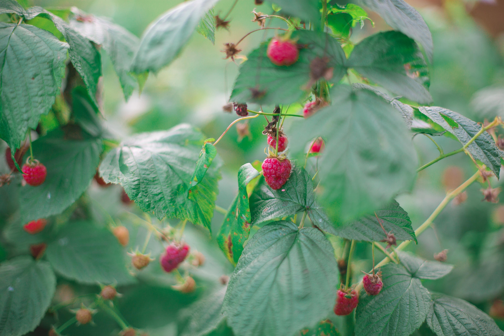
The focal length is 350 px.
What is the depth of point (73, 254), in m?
0.31
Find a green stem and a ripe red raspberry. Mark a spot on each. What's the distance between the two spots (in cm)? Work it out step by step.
Green stem: at (274, 114), depth: about 20.6 cm
Ripe red raspberry: at (276, 172), depth: about 21.2 cm
Offset in the image plane: about 3.5 cm
Depth offset = 21.2 - 20.6 = 0.6 cm
Straight-line distance = sqrt(offset in the image plane^2 + depth offset^2) = sqrt(3.5^2 + 0.6^2) = 3.6 cm
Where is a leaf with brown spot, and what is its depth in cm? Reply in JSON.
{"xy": [238, 217], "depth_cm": 23.3}
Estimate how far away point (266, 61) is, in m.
0.19
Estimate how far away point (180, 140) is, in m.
0.30
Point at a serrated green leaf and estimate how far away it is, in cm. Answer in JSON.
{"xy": [358, 152], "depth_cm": 16.3}
